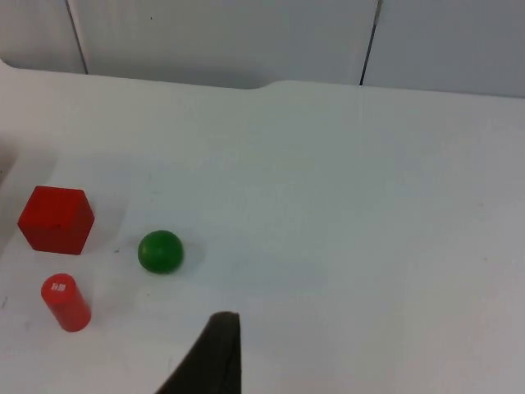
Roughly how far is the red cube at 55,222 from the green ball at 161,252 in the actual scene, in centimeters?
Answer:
10.4 centimeters.
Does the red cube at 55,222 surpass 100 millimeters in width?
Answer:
Nope.
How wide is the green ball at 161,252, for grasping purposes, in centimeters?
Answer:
4.3 centimeters.
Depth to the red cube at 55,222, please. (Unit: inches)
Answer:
18.7 inches.
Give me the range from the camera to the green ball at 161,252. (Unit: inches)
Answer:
18.7 inches.
